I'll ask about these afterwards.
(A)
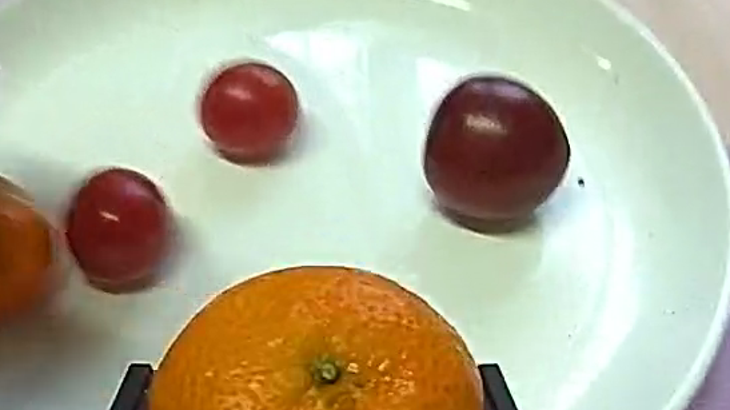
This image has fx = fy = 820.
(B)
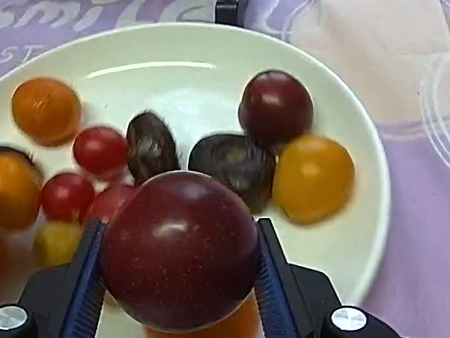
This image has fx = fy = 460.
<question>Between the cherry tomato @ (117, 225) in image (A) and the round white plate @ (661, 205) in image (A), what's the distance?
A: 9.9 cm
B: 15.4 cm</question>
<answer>B</answer>
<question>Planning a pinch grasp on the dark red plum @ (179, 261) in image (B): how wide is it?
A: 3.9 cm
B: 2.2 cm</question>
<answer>A</answer>
